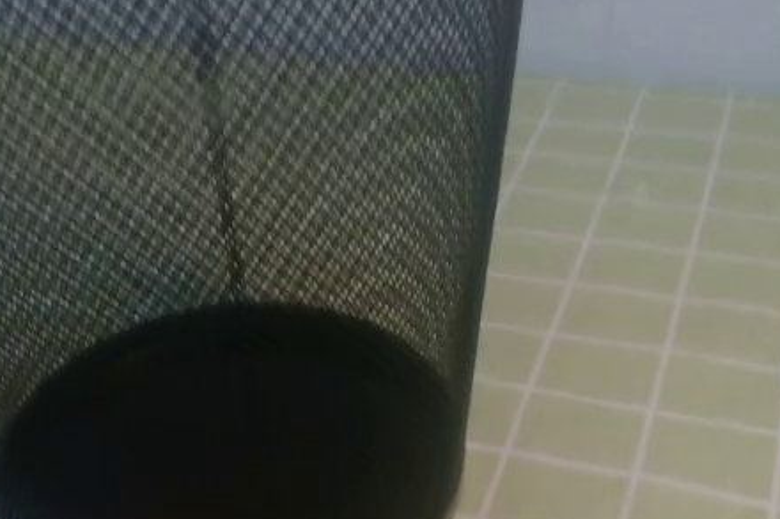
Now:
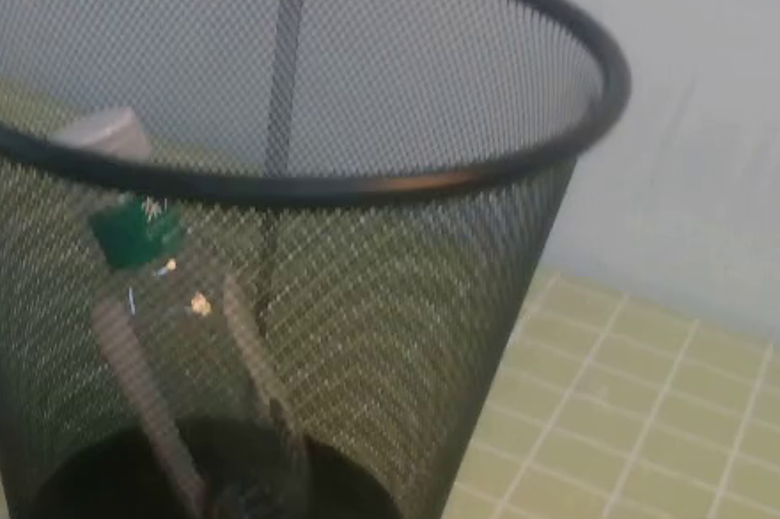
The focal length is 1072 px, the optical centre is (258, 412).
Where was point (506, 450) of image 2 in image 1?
[542, 277]
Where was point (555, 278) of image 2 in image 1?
[561, 83]
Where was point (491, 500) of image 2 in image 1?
[536, 334]
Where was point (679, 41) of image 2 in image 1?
out of view
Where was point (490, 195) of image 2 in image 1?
out of view
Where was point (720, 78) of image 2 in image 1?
out of view
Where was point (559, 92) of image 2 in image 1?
out of view
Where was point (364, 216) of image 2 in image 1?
out of view
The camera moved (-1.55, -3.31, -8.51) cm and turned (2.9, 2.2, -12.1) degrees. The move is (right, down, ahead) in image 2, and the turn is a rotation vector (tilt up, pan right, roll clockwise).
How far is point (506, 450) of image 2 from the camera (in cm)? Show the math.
Match in image 1: (542, 277)
Lens distortion: small
With the camera's turn undone = (542, 277) rotated by (-2.9, -2.2, 12.1) degrees = (514, 390)
Parallax in y = 390 - 450 = -60 px
Pixels from centre = 390 - 412 = -22 px
Depth = (focal length * move down - pixels from centre * move ahead) / parallax = (1072 * (-3.31) - (-22) * (-8.51)) / (-60) = (-3548.32 - 187.22) / (-60) = -3735.54 / (-60) = 62.3 cm
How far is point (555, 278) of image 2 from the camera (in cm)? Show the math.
Match in image 1: (561, 83)
Lens distortion: small
With the camera's turn undone = (561, 83) rotated by (-2.9, -2.2, 12.1) degrees = (569, 209)
Parallax in y = 209 - 278 = -69 px
Pixels from centre = 209 - 412 = -203 px
Depth = (focal length * move down - pixels from centre * move ahead) / parallax = (1072 * (-3.31) - (-203) * (-8.51)) / (-69) = (-3548.32 - 1727.53) / (-69) = -5275.85 / (-69) = 76.5 cm
